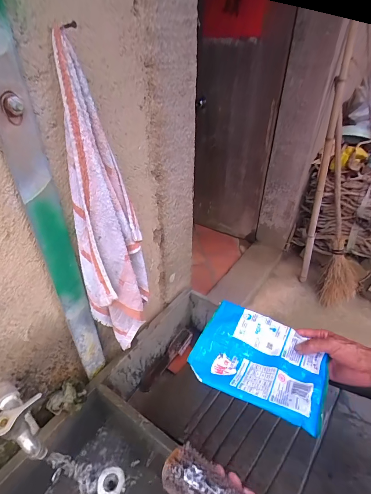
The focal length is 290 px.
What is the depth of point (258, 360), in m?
0.472
